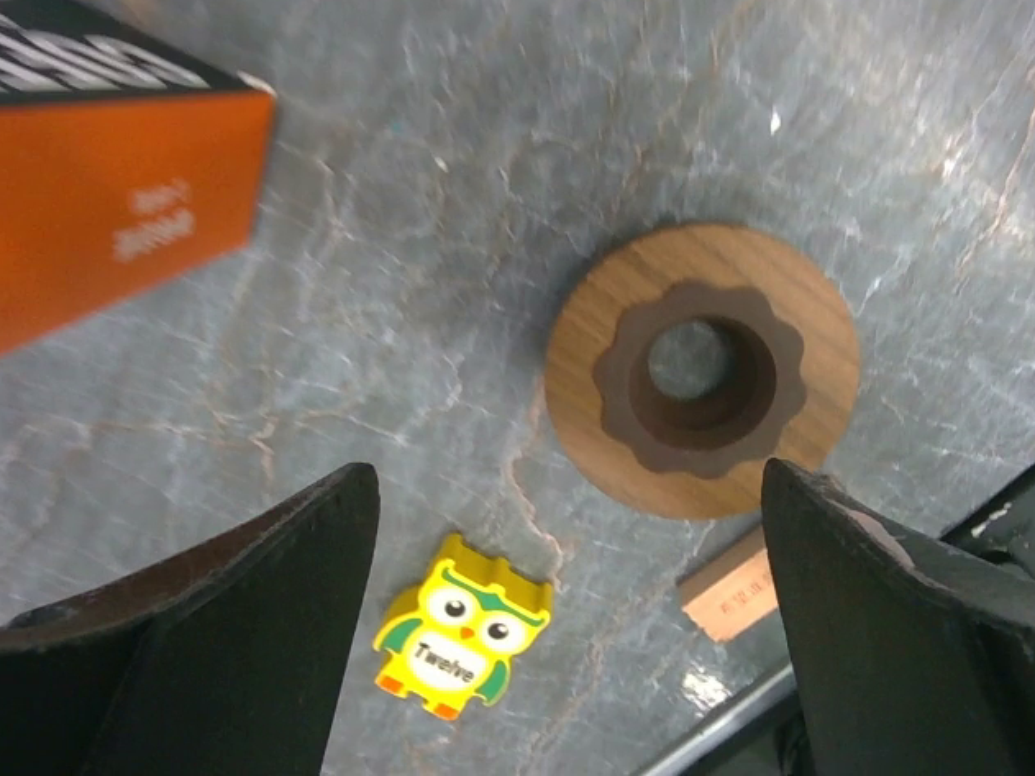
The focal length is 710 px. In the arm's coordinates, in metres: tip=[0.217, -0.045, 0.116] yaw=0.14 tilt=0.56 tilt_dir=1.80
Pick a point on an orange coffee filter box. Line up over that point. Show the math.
Orange coffee filter box: at (69, 143)
Spot straight below the gripper: (582, 362)
Error right in the image ≈ -0.096 m
Error up in the image ≈ 0.066 m
Image right, in the arm's axes = (cos(yaw), sin(yaw)) = (cos(0.14), sin(0.14)) = (0.990, 0.140)
Image up, in the arm's axes = (-sin(yaw), cos(yaw)) = (-0.140, 0.990)
Move = error right * image right + error up * image up = -0.096 * (0.990, 0.140) + 0.066 * (-0.140, 0.990) = (-0.104, 0.052) m
New position = tip + move = (0.217, -0.045) + (-0.104, 0.052) = (0.113, 0.007) m
Distance to move = sqrt((-0.104)^2 + 0.052^2) = 0.116 m
Lined up to begin with (within 0.02 m)? 0.116 >= 0.02, so no
